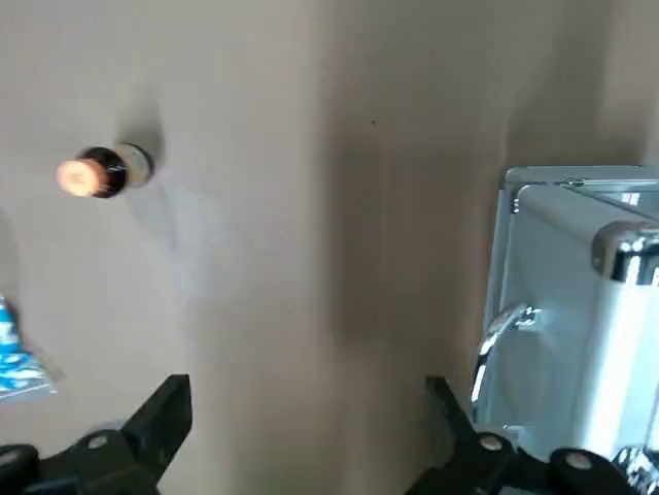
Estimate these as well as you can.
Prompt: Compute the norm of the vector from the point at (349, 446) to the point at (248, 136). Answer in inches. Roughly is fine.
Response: 16 in

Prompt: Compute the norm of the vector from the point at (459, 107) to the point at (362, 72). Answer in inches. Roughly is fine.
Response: 4 in

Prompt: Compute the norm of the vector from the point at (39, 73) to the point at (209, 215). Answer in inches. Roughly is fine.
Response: 8 in

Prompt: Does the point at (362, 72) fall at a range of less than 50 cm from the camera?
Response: yes

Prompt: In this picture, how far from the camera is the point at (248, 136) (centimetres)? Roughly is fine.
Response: 41 cm

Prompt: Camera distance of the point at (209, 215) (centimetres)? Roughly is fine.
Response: 43 cm

